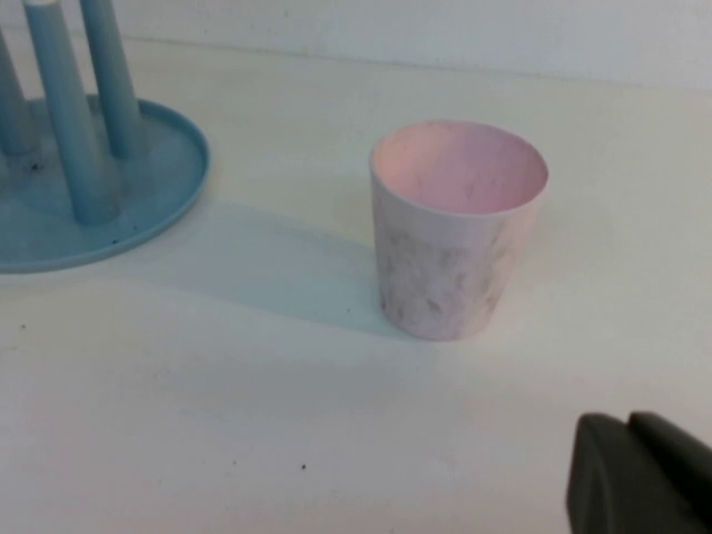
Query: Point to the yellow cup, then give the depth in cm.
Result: I don't see any yellow cup in this image.
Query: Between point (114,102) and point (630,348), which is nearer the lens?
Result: Point (630,348) is closest.
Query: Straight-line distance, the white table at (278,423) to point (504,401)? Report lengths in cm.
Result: Roughly 10.6 cm.
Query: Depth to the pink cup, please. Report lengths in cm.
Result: The camera is 28.0 cm from the pink cup.
